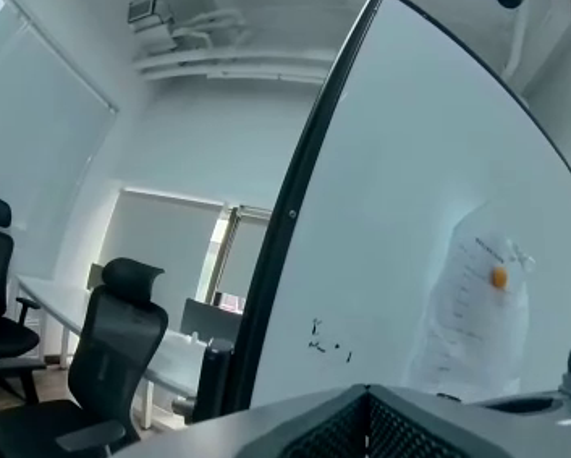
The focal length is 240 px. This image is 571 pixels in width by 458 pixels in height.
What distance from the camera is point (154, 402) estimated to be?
1.598 m

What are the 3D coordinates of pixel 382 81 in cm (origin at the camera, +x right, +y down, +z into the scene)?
(10.4, -18.0, 25.8)

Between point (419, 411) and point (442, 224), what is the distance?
22.7 cm

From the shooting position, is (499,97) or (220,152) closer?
(499,97)

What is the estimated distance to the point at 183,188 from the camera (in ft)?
6.956

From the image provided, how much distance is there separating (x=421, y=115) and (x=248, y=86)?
233.5 centimetres

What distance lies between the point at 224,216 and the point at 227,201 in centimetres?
11.5

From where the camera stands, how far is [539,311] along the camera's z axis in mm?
246

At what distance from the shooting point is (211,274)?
187.5 centimetres

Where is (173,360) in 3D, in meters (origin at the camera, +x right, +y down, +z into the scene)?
(-0.574, 0.605, 1.102)

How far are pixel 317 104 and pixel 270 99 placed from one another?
7.015 ft

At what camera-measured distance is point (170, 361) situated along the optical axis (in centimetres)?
106.9

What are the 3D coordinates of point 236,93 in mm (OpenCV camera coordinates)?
(-490, -1242, 2227)

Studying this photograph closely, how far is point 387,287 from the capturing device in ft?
0.676

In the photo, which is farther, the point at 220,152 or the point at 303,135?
the point at 220,152

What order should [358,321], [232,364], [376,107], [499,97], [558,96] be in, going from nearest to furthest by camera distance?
1. [232,364]
2. [358,321]
3. [376,107]
4. [499,97]
5. [558,96]

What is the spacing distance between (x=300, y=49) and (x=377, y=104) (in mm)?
1874

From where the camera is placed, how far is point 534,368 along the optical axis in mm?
220

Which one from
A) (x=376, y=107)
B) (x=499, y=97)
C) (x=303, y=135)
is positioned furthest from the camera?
(x=499, y=97)

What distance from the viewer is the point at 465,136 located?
0.898 feet

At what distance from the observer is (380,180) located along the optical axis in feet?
0.747

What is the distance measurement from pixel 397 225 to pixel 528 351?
1.053ft
